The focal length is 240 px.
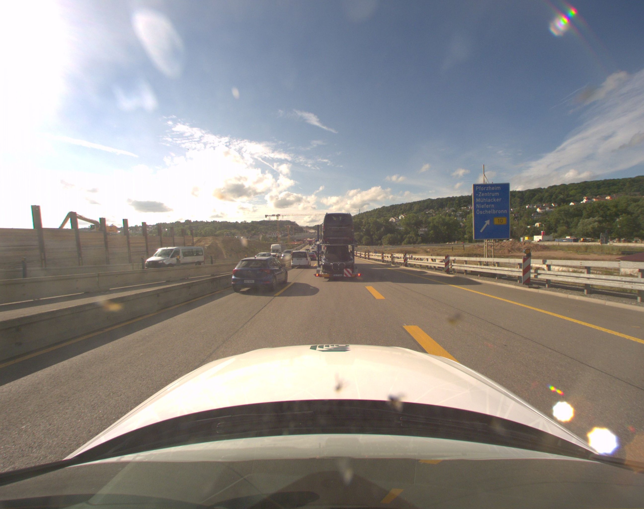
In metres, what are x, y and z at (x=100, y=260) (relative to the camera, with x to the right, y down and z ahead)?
(-24.65, 0.75, 26.27)

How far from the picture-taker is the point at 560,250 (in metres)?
77.4

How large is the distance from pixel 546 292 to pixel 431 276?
20.5 ft

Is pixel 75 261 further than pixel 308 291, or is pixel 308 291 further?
pixel 75 261

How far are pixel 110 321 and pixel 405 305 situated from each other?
720 cm

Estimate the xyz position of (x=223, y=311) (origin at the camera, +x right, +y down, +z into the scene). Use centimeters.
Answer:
(-282, 158, 664)

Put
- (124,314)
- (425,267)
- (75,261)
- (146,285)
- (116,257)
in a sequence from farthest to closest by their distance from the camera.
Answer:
1. (116,257)
2. (75,261)
3. (425,267)
4. (146,285)
5. (124,314)

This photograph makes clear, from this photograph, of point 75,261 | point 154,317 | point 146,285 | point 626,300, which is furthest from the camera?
point 75,261

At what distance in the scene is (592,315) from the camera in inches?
215

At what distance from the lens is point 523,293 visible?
8.40 metres

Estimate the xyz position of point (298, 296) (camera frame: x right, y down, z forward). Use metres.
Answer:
(-1.00, 1.54, 8.71)

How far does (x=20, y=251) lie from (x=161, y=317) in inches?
961

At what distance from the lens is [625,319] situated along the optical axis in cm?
517

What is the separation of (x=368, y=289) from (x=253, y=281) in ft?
15.2

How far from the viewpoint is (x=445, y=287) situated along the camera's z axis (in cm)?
1009

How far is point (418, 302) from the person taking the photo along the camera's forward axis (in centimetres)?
718

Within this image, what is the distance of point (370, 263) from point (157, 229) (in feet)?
104

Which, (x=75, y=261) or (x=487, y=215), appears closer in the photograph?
(x=487, y=215)

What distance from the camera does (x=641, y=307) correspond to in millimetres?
5852

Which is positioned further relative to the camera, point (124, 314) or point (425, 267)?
point (425, 267)

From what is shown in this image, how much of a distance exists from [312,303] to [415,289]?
14.9ft

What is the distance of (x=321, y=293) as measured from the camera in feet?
30.0

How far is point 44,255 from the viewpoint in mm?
21044
